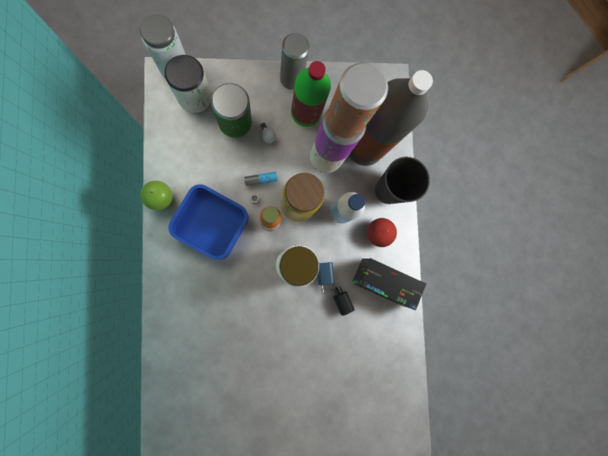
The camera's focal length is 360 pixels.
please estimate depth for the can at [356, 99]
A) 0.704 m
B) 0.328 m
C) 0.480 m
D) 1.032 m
C
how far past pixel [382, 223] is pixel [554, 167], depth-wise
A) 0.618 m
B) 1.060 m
B
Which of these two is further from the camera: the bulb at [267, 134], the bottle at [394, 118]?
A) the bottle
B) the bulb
B
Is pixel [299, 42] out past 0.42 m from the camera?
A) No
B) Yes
B
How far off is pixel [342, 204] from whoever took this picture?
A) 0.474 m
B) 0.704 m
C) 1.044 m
B
